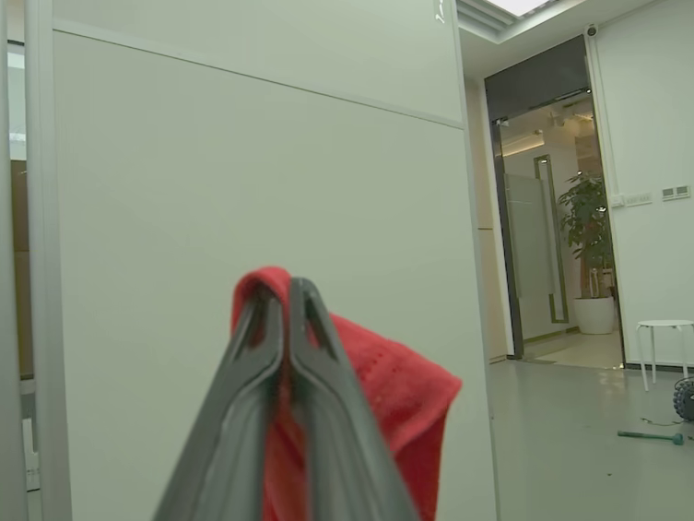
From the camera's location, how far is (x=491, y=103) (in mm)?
4728

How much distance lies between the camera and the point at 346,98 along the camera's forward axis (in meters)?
0.979

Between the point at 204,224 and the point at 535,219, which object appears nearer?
the point at 204,224

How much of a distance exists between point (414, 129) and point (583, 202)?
3748mm

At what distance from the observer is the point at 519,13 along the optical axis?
13.138ft

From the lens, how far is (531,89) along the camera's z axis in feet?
14.695

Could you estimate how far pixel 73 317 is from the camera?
56.2 centimetres

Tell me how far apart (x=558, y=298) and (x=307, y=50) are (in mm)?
4299

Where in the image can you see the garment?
(399, 394)

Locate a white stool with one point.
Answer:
(674, 324)

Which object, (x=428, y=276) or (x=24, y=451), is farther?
(x=428, y=276)

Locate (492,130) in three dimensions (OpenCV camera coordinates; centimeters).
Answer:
(137.8, -126.1, 467.4)

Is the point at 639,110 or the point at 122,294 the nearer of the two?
the point at 122,294

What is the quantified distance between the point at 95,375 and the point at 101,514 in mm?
188

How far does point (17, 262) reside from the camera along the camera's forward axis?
0.535 m

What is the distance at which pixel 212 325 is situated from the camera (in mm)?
705

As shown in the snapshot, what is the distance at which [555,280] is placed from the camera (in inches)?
181.71

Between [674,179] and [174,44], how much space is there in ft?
13.278

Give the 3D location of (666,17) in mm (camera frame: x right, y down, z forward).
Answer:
(2392, -1833, 3770)
